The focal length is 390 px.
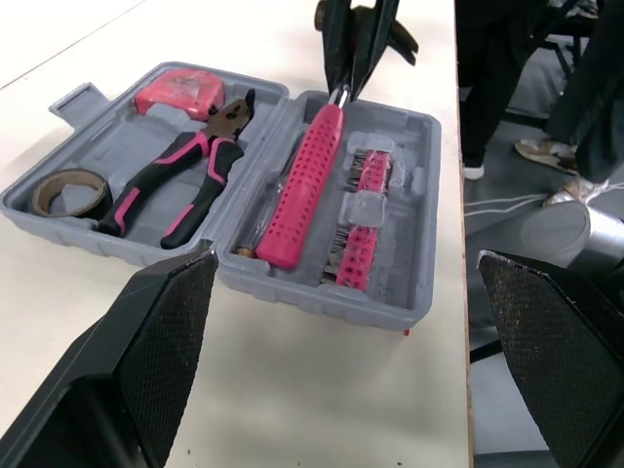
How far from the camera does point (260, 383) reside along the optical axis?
17.7 centimetres

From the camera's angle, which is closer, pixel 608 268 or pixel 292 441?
pixel 292 441

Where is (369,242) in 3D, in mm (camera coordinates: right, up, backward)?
(32, -5, -223)

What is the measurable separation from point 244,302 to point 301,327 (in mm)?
33

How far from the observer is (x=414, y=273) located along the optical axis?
213 millimetres

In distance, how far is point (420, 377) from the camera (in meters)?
0.19

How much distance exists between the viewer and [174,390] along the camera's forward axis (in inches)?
2.85

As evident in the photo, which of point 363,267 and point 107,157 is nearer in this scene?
point 363,267

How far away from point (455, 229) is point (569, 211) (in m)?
0.18

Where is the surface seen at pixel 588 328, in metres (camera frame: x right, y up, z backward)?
(0.046, -0.016, -0.063)

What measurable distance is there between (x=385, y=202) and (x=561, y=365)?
0.18 meters

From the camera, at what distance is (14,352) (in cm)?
17.4

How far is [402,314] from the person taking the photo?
0.19 m

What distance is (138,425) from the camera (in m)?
0.06

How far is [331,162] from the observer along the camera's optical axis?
0.765ft

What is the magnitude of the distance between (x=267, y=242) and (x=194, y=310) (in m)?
0.12

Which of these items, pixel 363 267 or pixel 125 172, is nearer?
pixel 363 267

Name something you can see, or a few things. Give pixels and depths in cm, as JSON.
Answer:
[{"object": "reddish tape measure", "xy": [180, 93], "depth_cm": 30.4}, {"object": "pliers", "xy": [212, 185], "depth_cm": 24.2}, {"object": "dark tape roll", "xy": [68, 191], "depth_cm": 23.5}]
